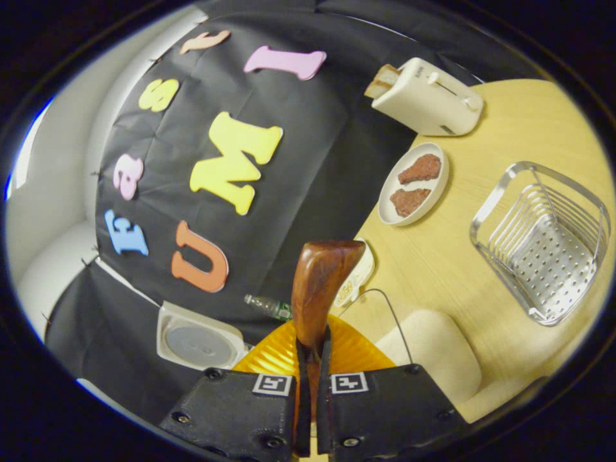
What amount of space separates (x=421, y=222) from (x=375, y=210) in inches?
9.14

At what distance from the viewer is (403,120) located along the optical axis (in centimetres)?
36.6

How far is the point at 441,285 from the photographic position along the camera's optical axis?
22.0 centimetres

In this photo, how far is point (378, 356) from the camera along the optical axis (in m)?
0.080

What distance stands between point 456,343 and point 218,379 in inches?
7.92

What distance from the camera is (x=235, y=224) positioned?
78.8 cm

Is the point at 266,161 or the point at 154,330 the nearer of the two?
the point at 266,161

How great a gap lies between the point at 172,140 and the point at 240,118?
35.5 cm

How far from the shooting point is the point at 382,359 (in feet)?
0.252

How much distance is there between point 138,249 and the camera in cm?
85.2

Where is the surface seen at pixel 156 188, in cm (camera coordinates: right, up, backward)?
(-72.1, 23.1, -76.4)

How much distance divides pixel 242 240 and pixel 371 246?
1.735ft

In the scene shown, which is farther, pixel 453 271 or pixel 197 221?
pixel 197 221

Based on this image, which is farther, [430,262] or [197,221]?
[197,221]

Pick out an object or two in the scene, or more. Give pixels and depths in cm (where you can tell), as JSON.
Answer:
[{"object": "bottle", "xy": [270, 308], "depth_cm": 61.6}, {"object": "toaster", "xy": [427, 96], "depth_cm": 21.8}, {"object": "cooker lid", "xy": [199, 343], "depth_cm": 41.6}, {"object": "small dish", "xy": [355, 279], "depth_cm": 45.1}, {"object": "plate", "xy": [414, 183], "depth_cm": 39.5}, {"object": "wire chopstick holder", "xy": [543, 240]}]

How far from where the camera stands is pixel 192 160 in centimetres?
71.2

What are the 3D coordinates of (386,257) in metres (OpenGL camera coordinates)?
(0.158, -0.060, -0.390)

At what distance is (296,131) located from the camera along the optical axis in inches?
24.39
